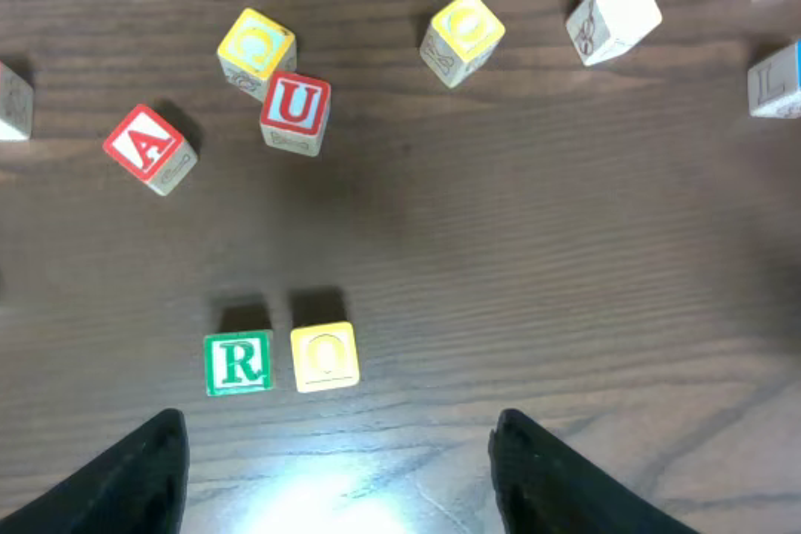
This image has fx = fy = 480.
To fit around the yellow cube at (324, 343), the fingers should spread 0.029 meters.
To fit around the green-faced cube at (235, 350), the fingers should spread 0.029 meters.
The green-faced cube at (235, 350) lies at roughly 0.226 meters from the camera.
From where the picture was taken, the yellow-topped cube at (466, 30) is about 0.247 meters away.
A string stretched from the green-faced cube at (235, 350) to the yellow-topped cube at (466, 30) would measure 0.199 meters.
